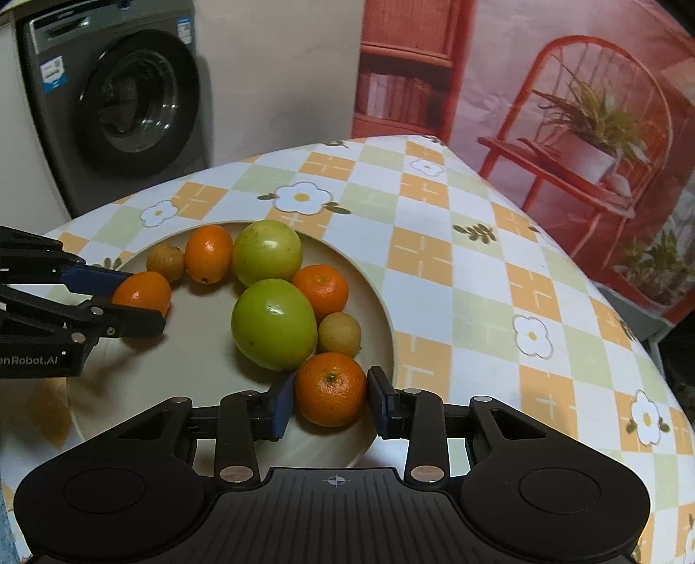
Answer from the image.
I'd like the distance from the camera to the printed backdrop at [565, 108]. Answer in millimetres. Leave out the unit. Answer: 445
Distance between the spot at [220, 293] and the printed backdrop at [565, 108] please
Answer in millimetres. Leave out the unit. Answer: 717
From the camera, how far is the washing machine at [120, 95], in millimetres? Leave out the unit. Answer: 731
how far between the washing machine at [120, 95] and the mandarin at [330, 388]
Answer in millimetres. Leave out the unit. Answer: 1178
